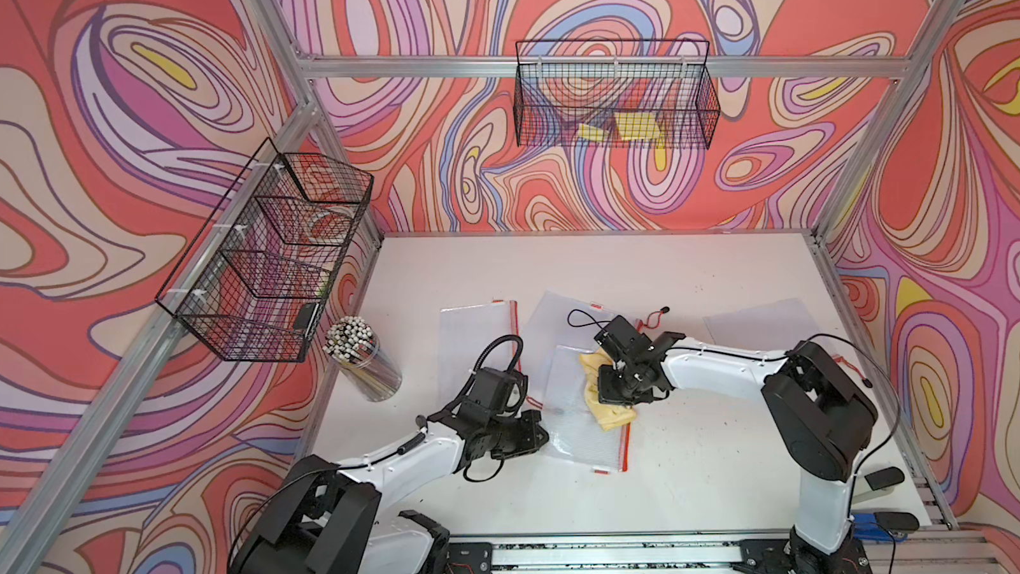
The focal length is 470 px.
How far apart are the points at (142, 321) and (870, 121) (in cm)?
133.6
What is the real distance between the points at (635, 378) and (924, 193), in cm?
68.1
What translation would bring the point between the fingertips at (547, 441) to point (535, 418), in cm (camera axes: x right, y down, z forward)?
-1.7, -6.5, -7.9
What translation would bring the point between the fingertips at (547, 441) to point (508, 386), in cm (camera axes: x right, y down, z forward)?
-5.4, -13.4, -13.5
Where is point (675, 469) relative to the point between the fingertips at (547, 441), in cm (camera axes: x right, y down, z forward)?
23.5, 4.7, -1.3
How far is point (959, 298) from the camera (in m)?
0.813
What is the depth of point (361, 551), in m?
0.448
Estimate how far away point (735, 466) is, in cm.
86.3
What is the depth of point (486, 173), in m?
1.132
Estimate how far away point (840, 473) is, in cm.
48.7
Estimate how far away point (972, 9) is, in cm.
79.5
